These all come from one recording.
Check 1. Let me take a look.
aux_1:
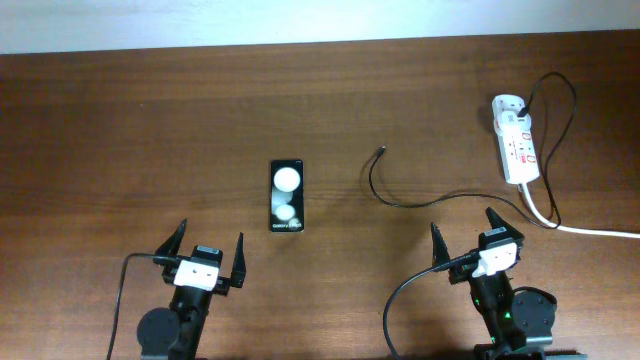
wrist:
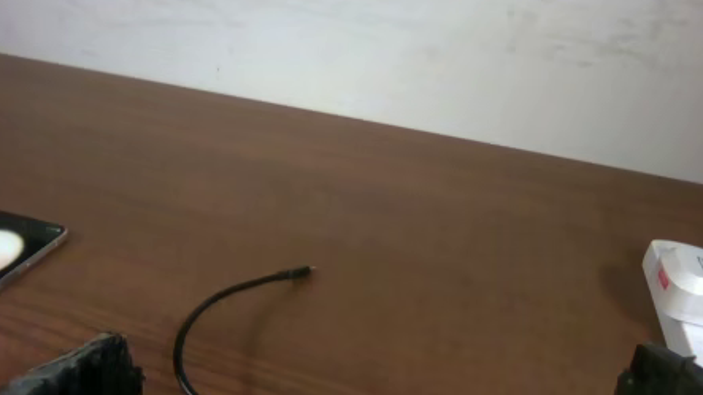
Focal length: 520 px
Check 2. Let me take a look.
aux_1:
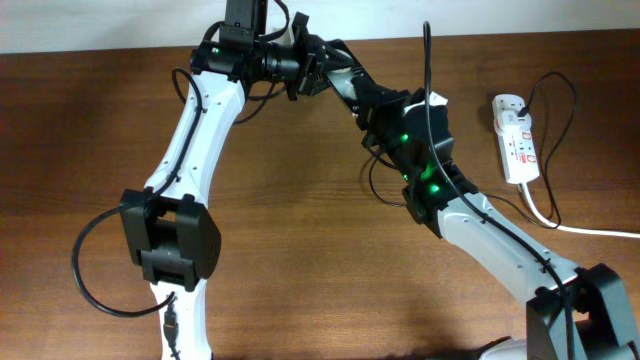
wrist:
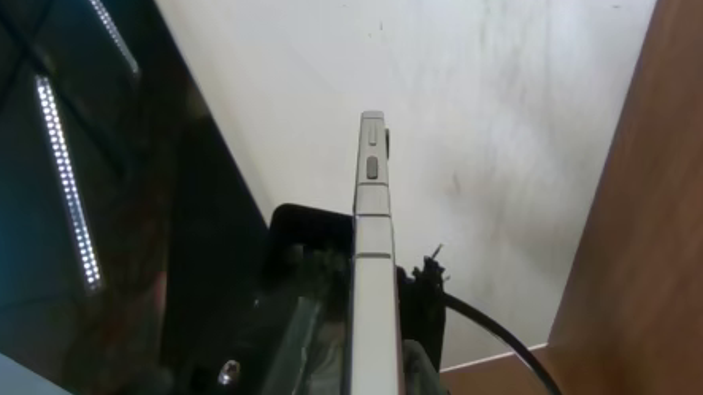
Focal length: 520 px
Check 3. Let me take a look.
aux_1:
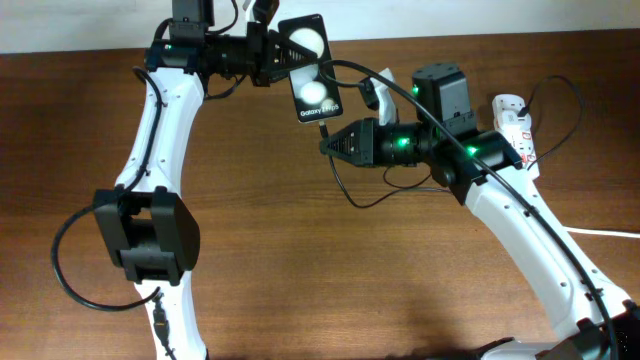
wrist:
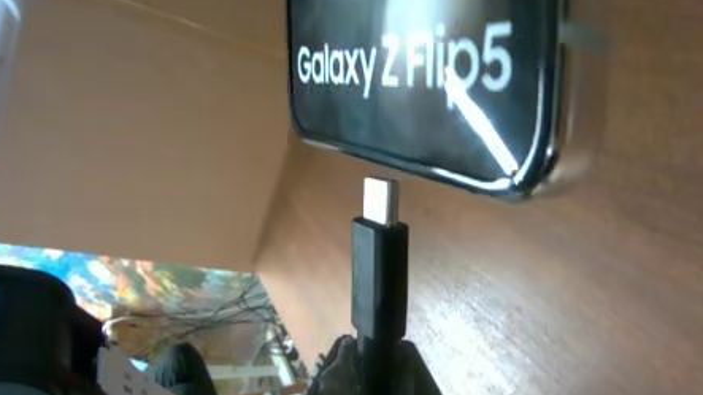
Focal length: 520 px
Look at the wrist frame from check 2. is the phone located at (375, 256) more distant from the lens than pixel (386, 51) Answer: no
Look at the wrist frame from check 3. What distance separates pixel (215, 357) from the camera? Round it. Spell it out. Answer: two hundred fifty-five centimetres
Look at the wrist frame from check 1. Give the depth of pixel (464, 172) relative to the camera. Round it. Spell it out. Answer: fifty-five centimetres
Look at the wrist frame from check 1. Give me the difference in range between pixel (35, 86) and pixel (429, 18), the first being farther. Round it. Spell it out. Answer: nine centimetres
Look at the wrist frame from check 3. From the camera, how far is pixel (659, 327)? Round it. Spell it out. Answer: thirty-two centimetres
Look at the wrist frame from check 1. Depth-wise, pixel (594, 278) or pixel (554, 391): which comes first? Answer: pixel (554, 391)
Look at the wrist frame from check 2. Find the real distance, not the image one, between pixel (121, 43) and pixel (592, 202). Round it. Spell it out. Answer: fifty-three centimetres
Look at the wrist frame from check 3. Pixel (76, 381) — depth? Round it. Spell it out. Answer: twenty-eight centimetres
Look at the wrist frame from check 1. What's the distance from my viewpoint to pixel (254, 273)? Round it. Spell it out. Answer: thirty-eight centimetres
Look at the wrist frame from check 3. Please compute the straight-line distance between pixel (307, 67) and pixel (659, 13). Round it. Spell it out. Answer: thirty-six centimetres
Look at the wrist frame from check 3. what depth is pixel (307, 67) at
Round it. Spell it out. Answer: nine centimetres
